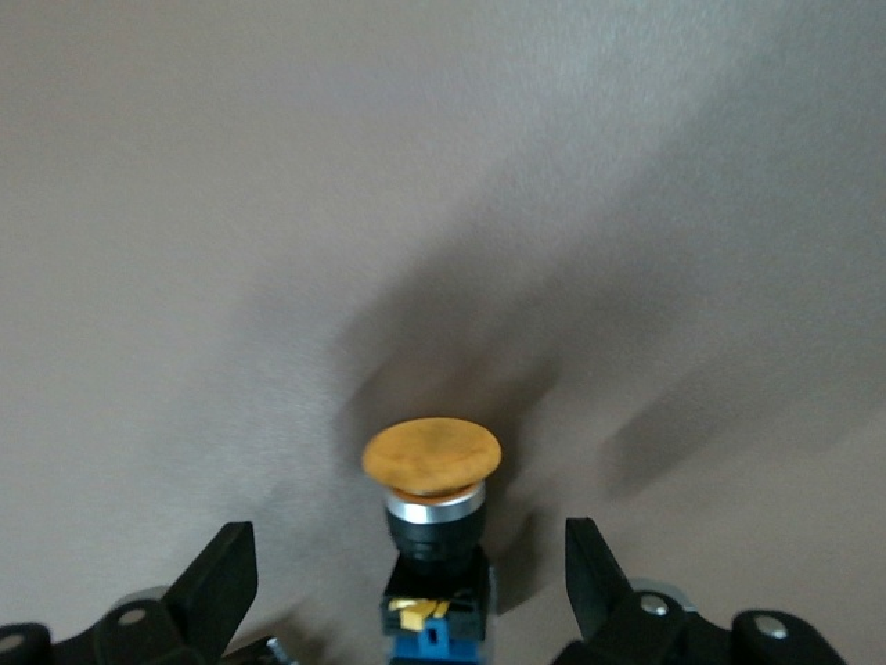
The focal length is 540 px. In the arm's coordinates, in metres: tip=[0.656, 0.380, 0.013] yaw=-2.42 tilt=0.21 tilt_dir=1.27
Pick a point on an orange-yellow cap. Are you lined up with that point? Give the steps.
Orange-yellow cap: pixel (429, 456)
Where the gripper would land: (411, 529)
Error right in the image ≈ 0.008 m
Error up in the image ≈ 0.027 m
Image right, in the arm's axes = (cos(yaw), sin(yaw)) = (cos(-2.42), sin(-2.42)) = (-0.751, -0.661)
Image up, in the arm's axes = (-sin(yaw), cos(yaw)) = (0.661, -0.751)
Move = error right × image right + error up × image up = 0.008 × (-0.751, -0.661) + 0.027 × (0.661, -0.751) = (0.012, -0.026) m
Target = tip + move = (0.656, 0.380) + (0.012, -0.026) = (0.668, 0.354) m
Distance to move = √(0.012² + (-0.026)²) = 0.029 m
Lined up (within 0.02 m)? 0.029 ≥ 0.02, so no
